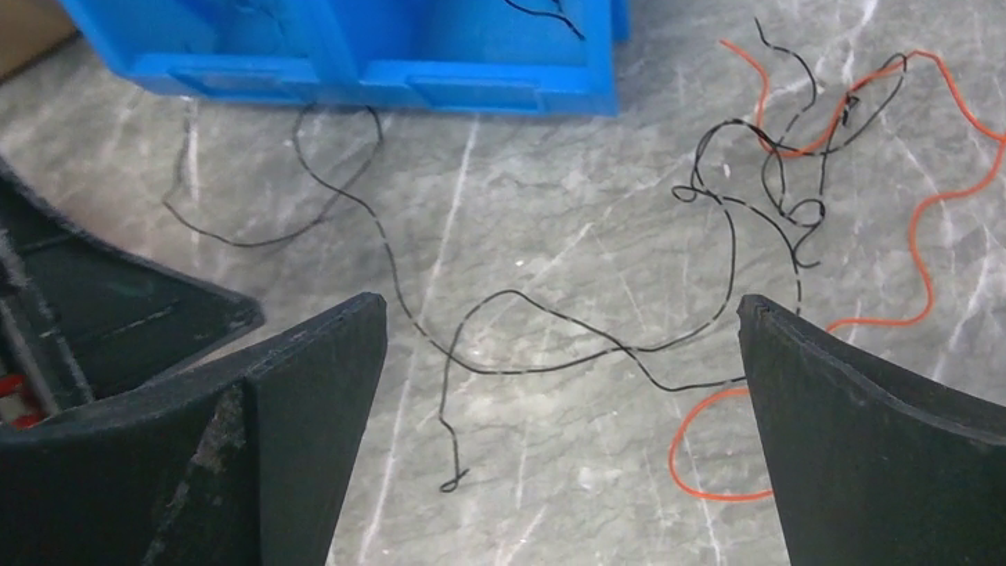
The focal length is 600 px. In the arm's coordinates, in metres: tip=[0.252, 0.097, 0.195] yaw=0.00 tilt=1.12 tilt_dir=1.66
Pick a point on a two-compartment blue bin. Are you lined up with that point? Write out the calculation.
Two-compartment blue bin: at (245, 2)
Where the gripper would land, going straight down: (636, 345)
Gap right in the image: about -0.268 m
Gap up in the image: about 0.240 m
Image right, in the arm's axes = (cos(yaw), sin(yaw)) = (cos(0.00), sin(0.00)) = (1.000, 0.000)
Image up, in the arm's axes = (-sin(yaw), cos(yaw)) = (0.000, 1.000)
Move = gap right * image right + gap up * image up = -0.268 * (1.000, 0.000) + 0.240 * (0.000, 1.000) = (-0.268, 0.240) m
Target = tip + move = (0.252, 0.097) + (-0.268, 0.240) = (-0.016, 0.337) m
Length of the move = sqrt((-0.268)^2 + 0.240^2) = 0.360 m
Lined up (within 0.02 m)? 0.360 >= 0.02, so no
